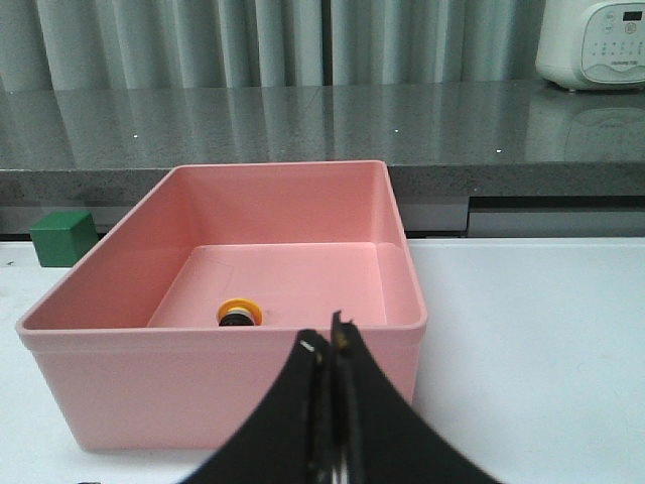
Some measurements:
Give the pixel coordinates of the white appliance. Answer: (597,42)
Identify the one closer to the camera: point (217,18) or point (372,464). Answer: Point (372,464)
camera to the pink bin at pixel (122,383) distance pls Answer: 30.2 cm
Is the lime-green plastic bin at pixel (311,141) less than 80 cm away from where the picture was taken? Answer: Lime-green plastic bin not visible
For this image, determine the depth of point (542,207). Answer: 59.3 cm
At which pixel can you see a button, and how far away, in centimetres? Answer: (240,312), 41.2 cm
